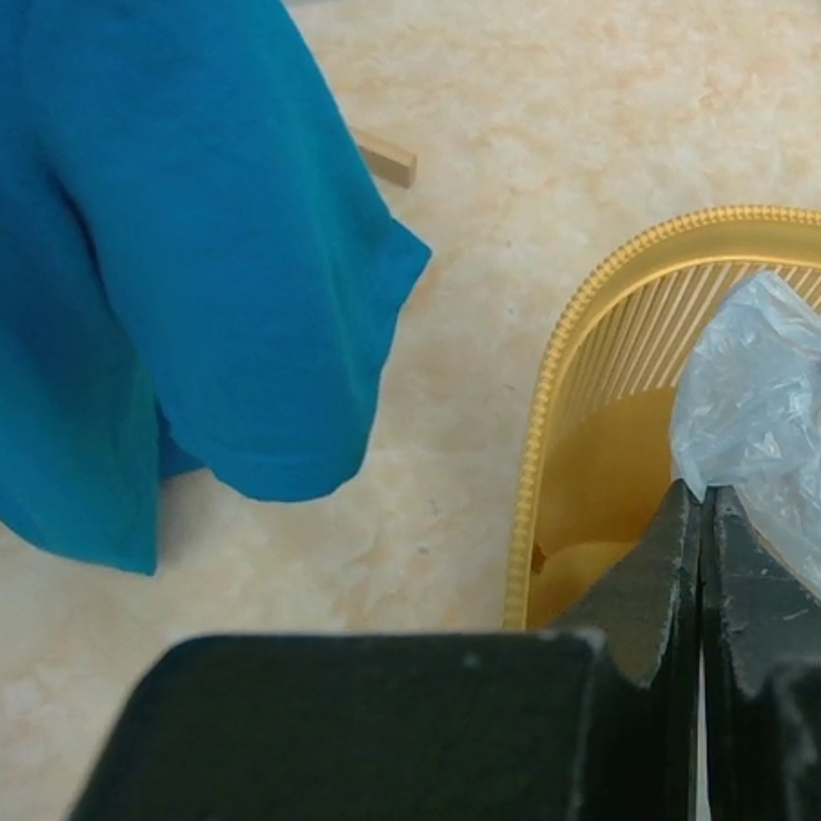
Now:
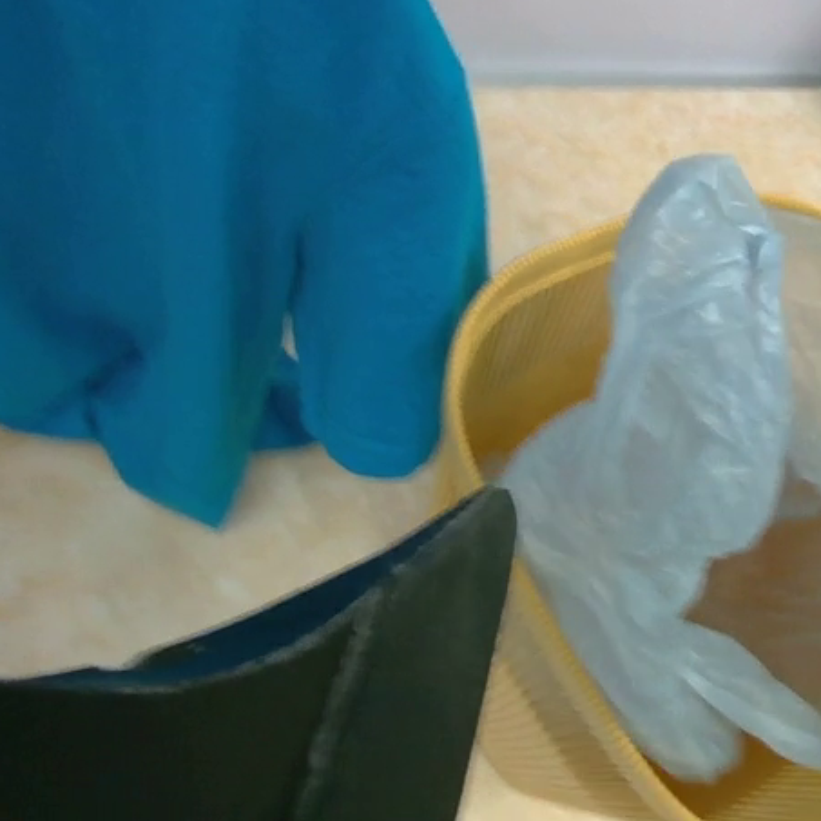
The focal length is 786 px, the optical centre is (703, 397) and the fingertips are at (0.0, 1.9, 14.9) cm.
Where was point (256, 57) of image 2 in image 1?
out of view
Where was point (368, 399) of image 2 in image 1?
[229, 399]
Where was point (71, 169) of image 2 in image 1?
out of view
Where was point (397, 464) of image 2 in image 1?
[302, 477]
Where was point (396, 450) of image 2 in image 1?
[292, 459]
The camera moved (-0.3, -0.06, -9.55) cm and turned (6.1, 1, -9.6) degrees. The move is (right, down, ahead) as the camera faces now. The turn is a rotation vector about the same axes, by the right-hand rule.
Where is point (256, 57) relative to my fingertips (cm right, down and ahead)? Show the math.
Same point in image 1: out of view, so can't triangulate
Depth ≈ 20.3 cm
Right of the camera ≈ -11.7 cm
Down from the camera ≈ -8.9 cm
Offset = (right, down, depth) - fingertips = (-11.7, -8.9, 20.3) - (0.0, 1.9, 14.9) = (-11.7, -10.8, 5.4) cm
If I closed now, would that point be between the fingertips? no
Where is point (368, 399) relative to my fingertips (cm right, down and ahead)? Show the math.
Same point in image 1: (229, 399)
Lens distortion: small
Corrected for the turn = (229, 399) rotated by (-6.1, -1, 9.6) degrees = (209, 402)
Disparity in x = 209 - 368 = -159 px
Pixels from centre = 209 - 703 = -494 px
Depth = (focal length * move right - pixels from centre * move ahead) / disparity = (786 * (-0.3) - (-494) * (-9.55)) / (-159) = (-235.8 - 4717.7) / (-159) = -4953.5 / (-159) = 31.2 cm
Right of the camera = (x - centre x) * depth / focal length = (368 - 703) * 31.2 / 786 = -13.3 cm
Down from the camera = (y - centre y) * depth / focal length = (399 - 397) * 31.2 / 786 = 0.1 cm
Offset = (right, down, depth) - fingertips = (-13.3, 0.1, 31.2) - (0.0, 1.9, 14.9) = (-13.3, -1.8, 16.3) cm
If I closed now, would that point be between the fingertips? no
